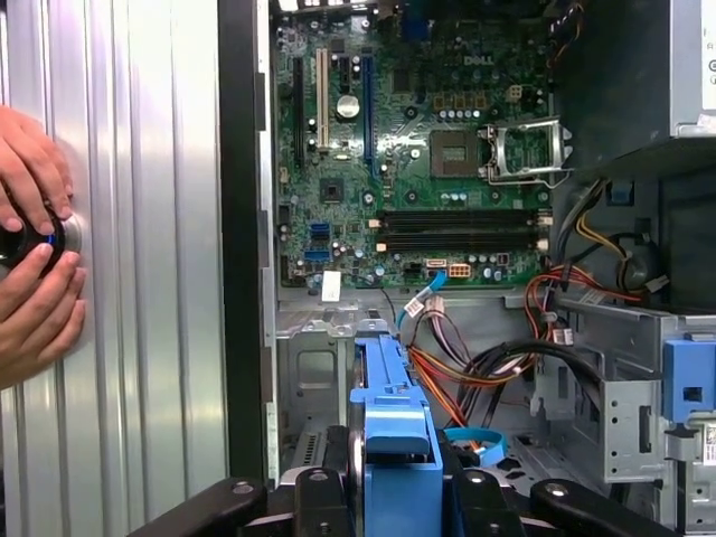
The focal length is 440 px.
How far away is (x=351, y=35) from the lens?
15.35 inches

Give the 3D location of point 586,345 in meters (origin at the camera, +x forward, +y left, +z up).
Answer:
(0.337, -0.176, -0.054)

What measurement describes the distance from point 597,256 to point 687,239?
0.07 m

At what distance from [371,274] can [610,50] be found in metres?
0.25

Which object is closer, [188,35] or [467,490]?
[467,490]

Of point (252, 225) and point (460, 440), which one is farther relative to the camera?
point (460, 440)

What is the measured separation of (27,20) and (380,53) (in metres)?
0.33

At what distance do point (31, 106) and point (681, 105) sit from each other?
0.52 metres

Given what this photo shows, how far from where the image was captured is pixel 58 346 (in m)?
0.40

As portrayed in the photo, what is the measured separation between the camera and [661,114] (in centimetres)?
26.2

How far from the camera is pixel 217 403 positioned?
0.42m

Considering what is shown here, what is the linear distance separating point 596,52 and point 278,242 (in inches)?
11.60

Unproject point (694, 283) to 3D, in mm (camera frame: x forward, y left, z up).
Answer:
(363, -279, -8)

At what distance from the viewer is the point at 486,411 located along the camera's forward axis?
0.41 meters

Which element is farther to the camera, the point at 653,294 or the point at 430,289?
the point at 653,294

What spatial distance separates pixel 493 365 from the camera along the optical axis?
0.36 metres

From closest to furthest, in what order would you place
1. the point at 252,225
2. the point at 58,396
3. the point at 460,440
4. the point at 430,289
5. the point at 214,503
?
the point at 214,503, the point at 252,225, the point at 460,440, the point at 430,289, the point at 58,396

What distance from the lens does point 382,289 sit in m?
0.40

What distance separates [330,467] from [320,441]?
0.926 feet

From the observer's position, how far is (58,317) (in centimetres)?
38.9

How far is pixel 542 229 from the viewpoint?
381 millimetres

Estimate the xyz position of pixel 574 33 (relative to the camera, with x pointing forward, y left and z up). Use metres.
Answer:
(0.361, -0.179, 0.199)

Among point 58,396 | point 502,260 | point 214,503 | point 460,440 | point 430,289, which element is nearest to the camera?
point 214,503
